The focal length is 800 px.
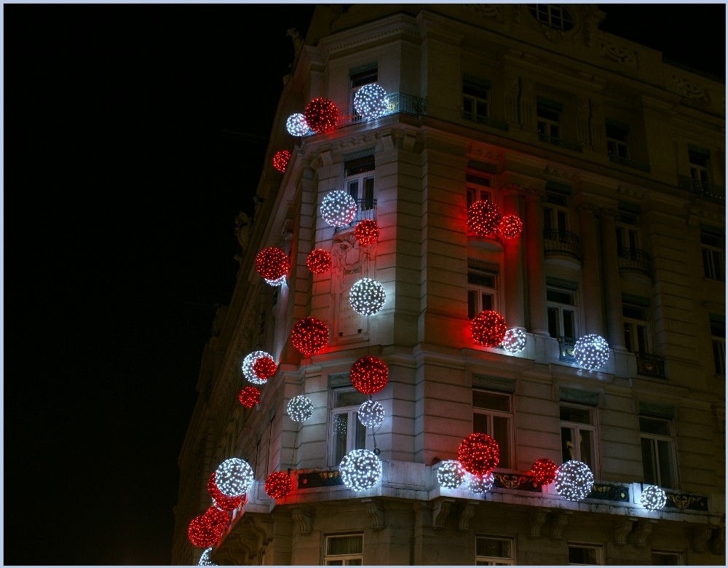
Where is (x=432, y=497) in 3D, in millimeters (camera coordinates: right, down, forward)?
(1777, 5501, 20656)

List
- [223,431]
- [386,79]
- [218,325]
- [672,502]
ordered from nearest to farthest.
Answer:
[672,502] < [386,79] < [223,431] < [218,325]

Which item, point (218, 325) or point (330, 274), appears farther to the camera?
point (218, 325)

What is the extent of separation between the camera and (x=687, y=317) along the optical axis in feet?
90.9

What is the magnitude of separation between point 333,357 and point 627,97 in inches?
633

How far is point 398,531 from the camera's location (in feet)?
68.7

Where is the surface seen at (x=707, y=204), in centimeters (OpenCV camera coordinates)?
(1296, -298, 3019)

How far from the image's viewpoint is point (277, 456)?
2347 cm

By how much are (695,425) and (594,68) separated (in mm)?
13406

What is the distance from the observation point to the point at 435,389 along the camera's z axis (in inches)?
892

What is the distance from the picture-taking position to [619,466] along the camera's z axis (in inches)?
951

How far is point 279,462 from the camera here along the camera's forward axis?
23.2 metres

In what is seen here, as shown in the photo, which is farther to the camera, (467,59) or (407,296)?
(467,59)

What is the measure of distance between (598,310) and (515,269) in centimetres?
318

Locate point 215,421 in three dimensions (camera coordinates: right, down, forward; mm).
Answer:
(-9328, 8640, 50344)

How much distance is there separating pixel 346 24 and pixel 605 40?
10.2 m

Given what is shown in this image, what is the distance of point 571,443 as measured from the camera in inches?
955

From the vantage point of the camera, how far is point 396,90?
27.2 metres

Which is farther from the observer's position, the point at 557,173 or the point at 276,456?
the point at 557,173

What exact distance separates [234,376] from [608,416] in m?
24.0

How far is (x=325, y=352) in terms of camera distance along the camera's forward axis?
2411cm

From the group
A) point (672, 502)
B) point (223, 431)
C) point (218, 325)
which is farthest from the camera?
point (218, 325)

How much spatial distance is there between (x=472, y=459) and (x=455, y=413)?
2042 mm
